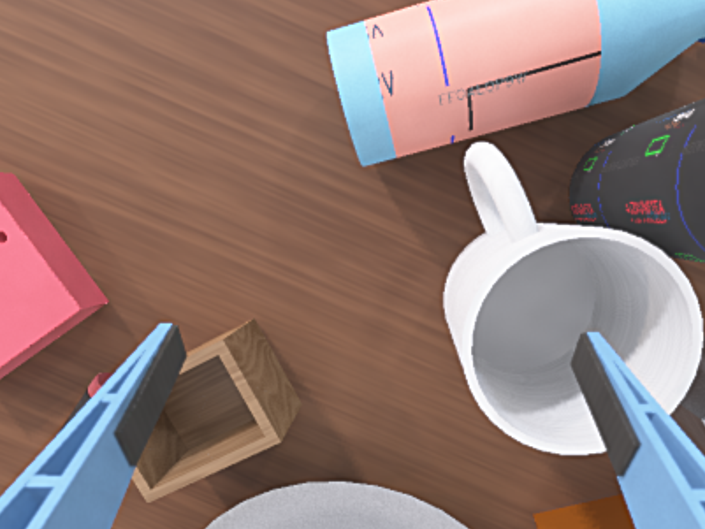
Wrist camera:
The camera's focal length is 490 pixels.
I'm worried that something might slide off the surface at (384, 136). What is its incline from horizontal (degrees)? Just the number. 49
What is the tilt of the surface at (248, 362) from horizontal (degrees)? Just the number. 90
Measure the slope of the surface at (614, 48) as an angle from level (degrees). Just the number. 29
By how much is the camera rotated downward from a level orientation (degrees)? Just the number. 81
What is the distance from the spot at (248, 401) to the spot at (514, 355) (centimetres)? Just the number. 12.9
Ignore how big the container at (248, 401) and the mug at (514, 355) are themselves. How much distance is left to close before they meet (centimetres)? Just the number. 8.8
